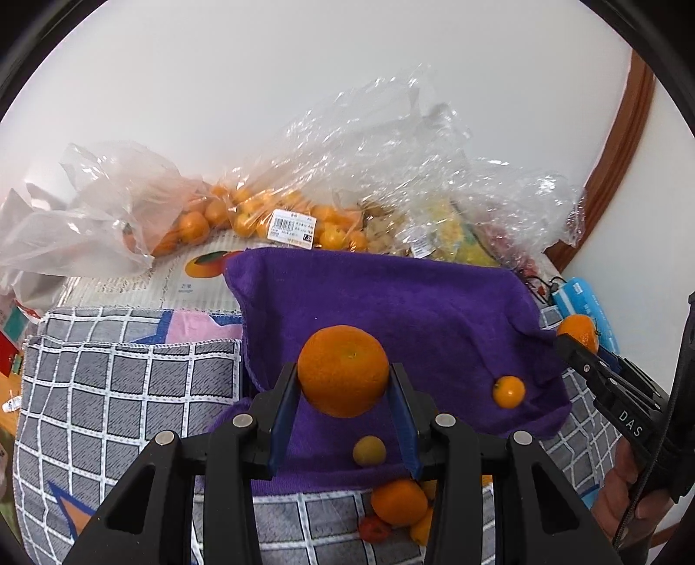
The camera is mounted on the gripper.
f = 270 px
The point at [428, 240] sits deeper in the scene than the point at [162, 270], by 7 cm.
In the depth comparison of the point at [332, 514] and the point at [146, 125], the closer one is the point at [332, 514].
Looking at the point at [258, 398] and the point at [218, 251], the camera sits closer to the point at [258, 398].
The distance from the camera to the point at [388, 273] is 28 cm.
